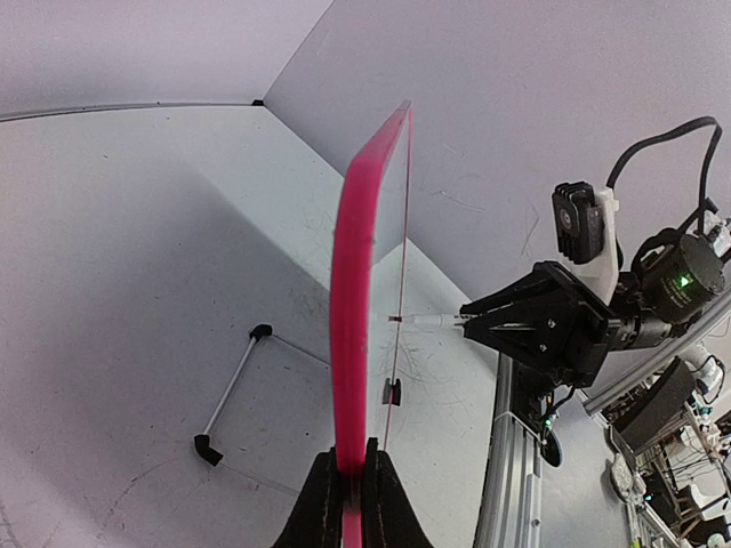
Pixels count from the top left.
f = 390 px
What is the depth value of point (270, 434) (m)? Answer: 0.303 m
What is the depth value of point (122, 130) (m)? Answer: 0.441 m
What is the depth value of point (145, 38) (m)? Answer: 0.438 m
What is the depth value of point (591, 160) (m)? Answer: 0.623 m
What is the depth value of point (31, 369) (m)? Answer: 0.203 m
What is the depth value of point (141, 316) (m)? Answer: 0.299 m
